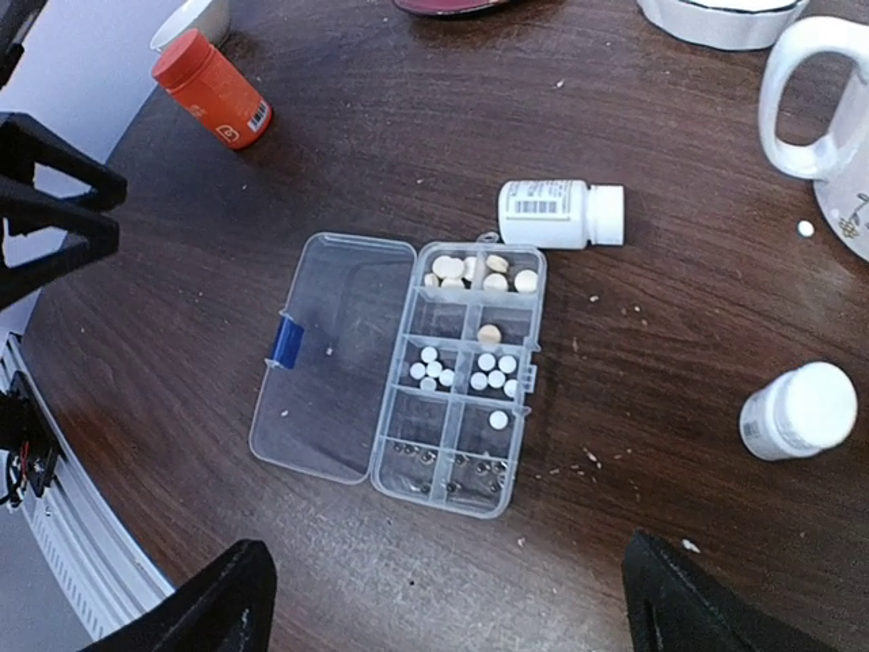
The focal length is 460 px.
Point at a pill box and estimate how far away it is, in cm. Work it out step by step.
Position in the image: (342, 414)
Endpoints: (376, 487), (426, 246)
Span in the image = sqrt((426 - 376)**2 + (487 - 246)**2) = 246 px
Actual span ~ 12.3 cm
Distance from the camera = focal length * actual span / span in the image = 460 * 12.3 / 246 = 23.0 cm
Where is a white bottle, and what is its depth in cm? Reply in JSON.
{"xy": [801, 414], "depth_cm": 11.8}
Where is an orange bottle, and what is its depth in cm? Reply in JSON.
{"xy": [194, 74], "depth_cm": 28.1}
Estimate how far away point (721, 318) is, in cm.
19.0
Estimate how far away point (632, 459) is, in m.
0.186
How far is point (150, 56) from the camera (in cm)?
53.1
